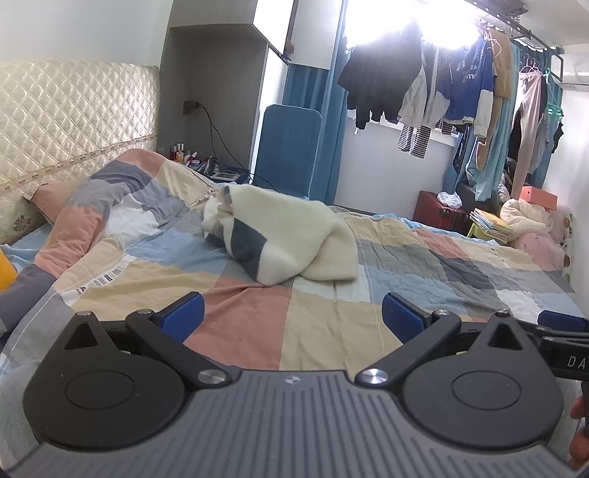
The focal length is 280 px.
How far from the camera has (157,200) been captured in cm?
78.4

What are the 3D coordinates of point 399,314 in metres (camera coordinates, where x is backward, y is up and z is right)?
(-0.121, -0.040, 0.049)

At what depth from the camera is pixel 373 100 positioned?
4.574 feet

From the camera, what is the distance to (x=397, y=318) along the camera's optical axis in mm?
123

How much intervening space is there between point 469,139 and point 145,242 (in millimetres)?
1921

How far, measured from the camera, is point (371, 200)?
252.9cm

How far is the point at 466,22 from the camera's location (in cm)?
123.3

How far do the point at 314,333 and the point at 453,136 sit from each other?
2.362 meters

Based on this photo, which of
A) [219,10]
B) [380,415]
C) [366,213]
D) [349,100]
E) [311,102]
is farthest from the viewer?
[366,213]

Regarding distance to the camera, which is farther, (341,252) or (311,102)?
(311,102)

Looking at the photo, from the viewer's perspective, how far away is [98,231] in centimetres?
55.1

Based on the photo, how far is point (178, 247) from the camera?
64.9 cm

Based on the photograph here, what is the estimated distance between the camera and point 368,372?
62 millimetres

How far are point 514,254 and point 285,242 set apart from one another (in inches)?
38.71

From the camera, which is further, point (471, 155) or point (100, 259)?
point (471, 155)

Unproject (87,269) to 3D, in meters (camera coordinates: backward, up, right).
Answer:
(-0.455, -0.081, -0.428)

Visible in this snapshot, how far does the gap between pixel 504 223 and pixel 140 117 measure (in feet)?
7.539

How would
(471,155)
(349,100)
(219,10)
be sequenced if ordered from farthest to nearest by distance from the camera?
(349,100), (471,155), (219,10)

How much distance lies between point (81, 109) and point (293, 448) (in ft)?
3.599

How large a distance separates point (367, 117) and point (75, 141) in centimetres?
144.5

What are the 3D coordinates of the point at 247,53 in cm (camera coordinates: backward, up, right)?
(-135.9, 101.7, -27.1)

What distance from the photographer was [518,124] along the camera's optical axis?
1342 mm
